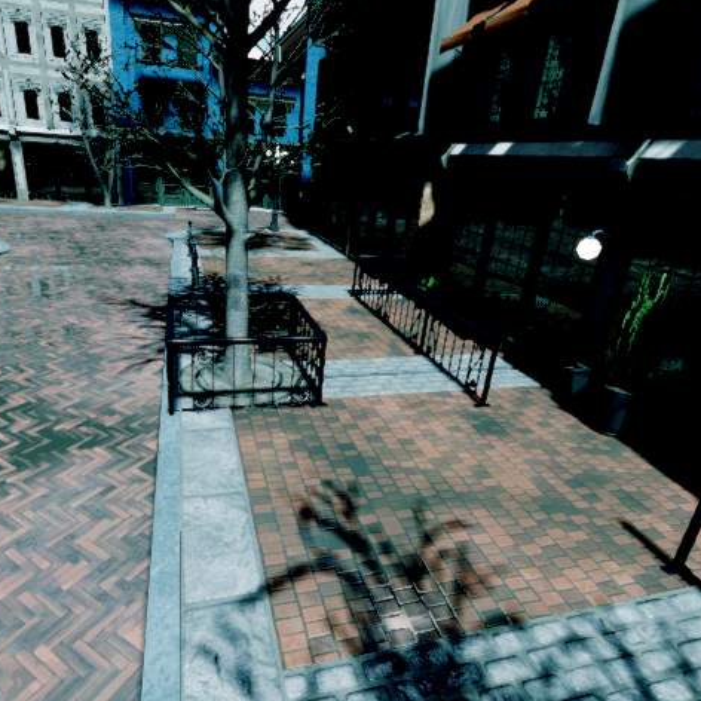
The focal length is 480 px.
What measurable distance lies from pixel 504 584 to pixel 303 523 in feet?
5.91

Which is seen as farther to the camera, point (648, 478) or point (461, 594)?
point (648, 478)

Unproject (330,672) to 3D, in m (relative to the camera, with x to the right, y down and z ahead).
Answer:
(-0.15, 2.16, 3.23)

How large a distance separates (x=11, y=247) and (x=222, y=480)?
47.3 ft

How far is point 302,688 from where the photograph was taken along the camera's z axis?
3098 millimetres

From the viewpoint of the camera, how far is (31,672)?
3.05 metres

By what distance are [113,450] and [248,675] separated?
127 inches

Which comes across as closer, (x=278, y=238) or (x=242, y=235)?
(x=242, y=235)

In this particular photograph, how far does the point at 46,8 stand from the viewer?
71.9 ft

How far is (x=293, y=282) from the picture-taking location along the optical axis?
13.0 m

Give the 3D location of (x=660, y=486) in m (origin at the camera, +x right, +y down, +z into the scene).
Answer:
(3.52, 1.56, 5.81)

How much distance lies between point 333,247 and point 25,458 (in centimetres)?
1624

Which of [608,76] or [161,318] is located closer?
[608,76]

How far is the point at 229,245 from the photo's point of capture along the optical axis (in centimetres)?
632

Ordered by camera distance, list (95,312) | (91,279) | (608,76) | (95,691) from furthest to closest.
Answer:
(91,279) > (95,312) > (608,76) > (95,691)

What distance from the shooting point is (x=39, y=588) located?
3620 mm

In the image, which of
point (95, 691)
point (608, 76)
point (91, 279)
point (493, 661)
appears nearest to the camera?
point (95, 691)

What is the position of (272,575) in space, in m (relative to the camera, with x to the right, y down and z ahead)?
(-0.66, 1.86, 3.91)

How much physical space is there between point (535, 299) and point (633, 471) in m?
4.11

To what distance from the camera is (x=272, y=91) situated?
14447mm

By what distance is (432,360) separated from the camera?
8472 mm

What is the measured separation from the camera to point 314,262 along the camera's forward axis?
1586cm

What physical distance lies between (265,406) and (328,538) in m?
2.38
